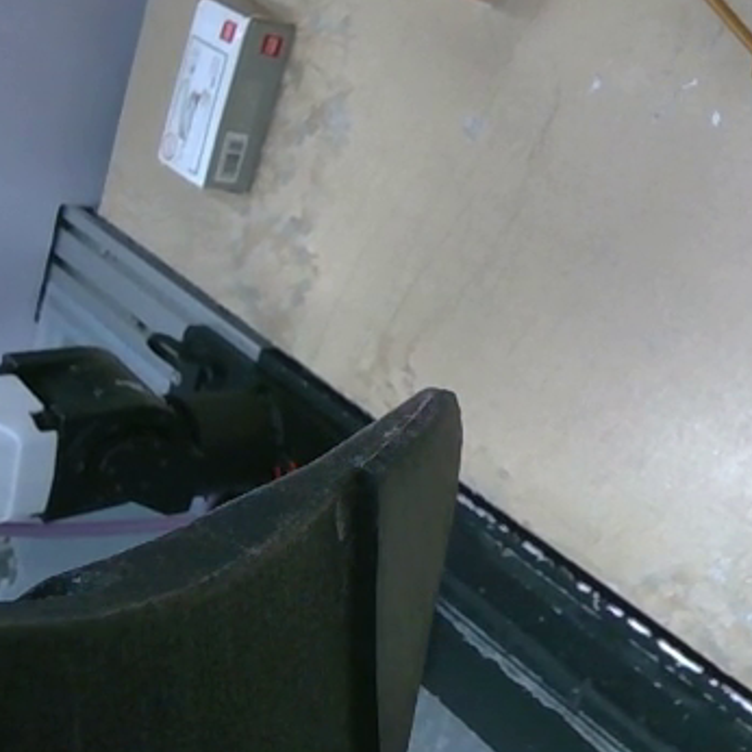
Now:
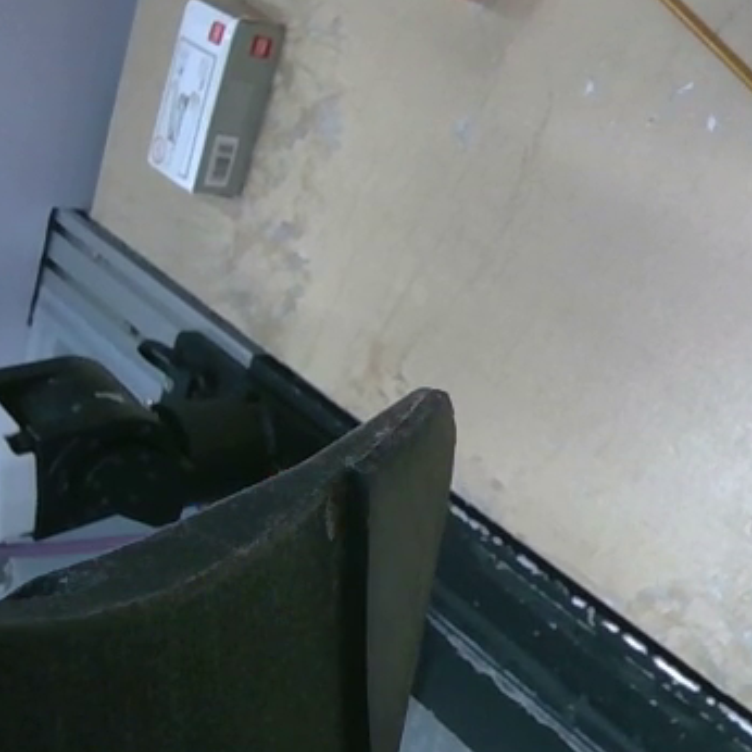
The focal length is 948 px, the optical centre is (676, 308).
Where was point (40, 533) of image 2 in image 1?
[50, 515]
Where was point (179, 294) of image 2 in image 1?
[187, 289]
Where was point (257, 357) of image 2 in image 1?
[265, 351]
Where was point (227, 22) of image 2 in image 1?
[238, 21]
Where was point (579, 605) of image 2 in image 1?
[584, 590]
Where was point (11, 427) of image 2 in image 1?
[36, 405]
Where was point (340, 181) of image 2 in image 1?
[348, 177]
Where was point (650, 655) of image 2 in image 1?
[654, 638]
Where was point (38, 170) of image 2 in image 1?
[47, 167]
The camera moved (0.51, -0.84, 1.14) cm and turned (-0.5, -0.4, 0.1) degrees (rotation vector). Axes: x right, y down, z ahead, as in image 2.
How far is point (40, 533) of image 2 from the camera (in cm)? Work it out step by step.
Match in image 1: (50, 515)
Lens distortion: too large to triangulate
Depth: about 44.9 cm
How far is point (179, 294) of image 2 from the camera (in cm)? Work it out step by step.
Match in image 1: (187, 289)
Lens distortion: small
With the camera's turn undone = (187, 289) rotated by (0.5, 0.4, -0.1) degrees = (195, 282)
Shift in x = 195 - 179 = 16 px
Pixels from centre = 195 - 676 = -481 px
Depth = (focal length * move right - pixels from centre * move ahead) / shift = (948 * 0.51 - (-481) * 1.14) / 16 = (483.48 - (-548.34)) / 16 = 1031.82 / 16 = 64.5 cm
